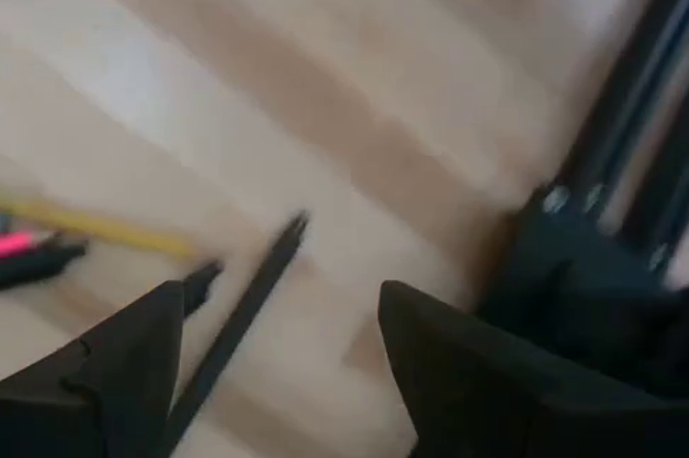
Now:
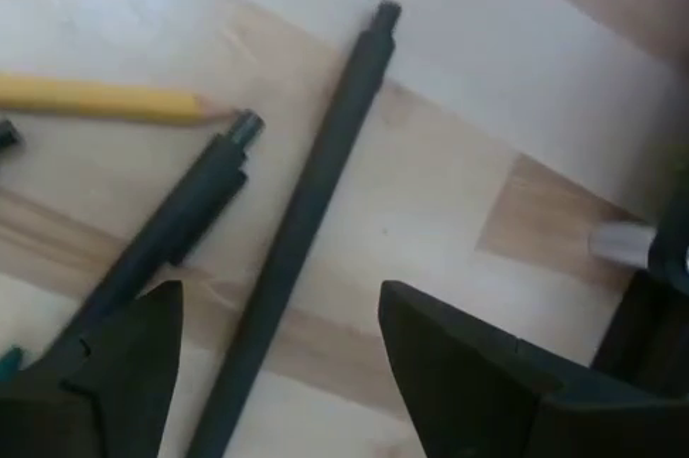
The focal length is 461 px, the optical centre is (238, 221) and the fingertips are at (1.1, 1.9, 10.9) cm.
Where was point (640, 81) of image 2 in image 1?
[440, 269]
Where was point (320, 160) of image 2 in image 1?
[251, 297]
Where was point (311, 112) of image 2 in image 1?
[250, 268]
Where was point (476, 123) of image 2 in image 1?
[346, 286]
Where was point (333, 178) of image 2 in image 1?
[256, 309]
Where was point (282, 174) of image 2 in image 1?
[227, 303]
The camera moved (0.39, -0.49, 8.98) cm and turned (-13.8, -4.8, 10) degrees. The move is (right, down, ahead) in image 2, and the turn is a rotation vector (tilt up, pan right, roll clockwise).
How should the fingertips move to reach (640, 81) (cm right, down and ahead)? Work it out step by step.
Match in image 1: (440, 269)
Lens distortion: small
Without the rotation = (440, 269) rotated by (13.8, 4.8, -10) degrees = (487, 116)
Parallax in x = 487 - 640 = -153 px
Pixels from centre = 487 - 238 = 249 px
Depth = (focal length · move right - pixels from centre · move ahead) / parallax = (461 · 0.39 - 249 · 8.98) / (-153) = (179.79 - 2236.02) / (-153) = -2056.23 / (-153) = 13.4 cm
Right of the camera ≈ 11.8 cm
Down from the camera ≈ -4.2 cm
From the fingertips = (right, down, depth) - fingertips = (11.8, -4.2, 13.4) - (1.1, 1.9, 10.9) = (10.7, -6.1, 2.5) cm
If I closed now, would that point be between the fingertips? no
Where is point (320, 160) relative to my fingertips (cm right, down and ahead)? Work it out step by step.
Match in image 1: (251, 297)
Lens distortion: small
Without the rotation = (251, 297) rotated by (13.8, 4.8, -10) degrees = (293, 179)
Parallax in x = 293 - 320 = -27 px
Pixels from centre = 293 - 238 = 55 px
Depth = (focal length · move right - pixels from centre · move ahead) / parallax = (461 · 0.39 - 55 · 8.98) / (-27) = (179.79 - 493.9) / (-27) = -314.11 / (-27) = 11.6 cm
Right of the camera = (x - centre x) · depth / focal length = (320 - 238) · 11.6 / 461 = 2.1 cm
Down from the camera = (y - centre y) · depth / focal length = (160 - 221) · 11.6 / 461 = -1.5 cm
From the fingertips = (right, down, depth) - fingertips = (2.1, -1.5, 11.6) - (1.1, 1.9, 10.9) = (1.0, -3.4, 0.7) cm
If I closed now, would that point be between the fingertips? no
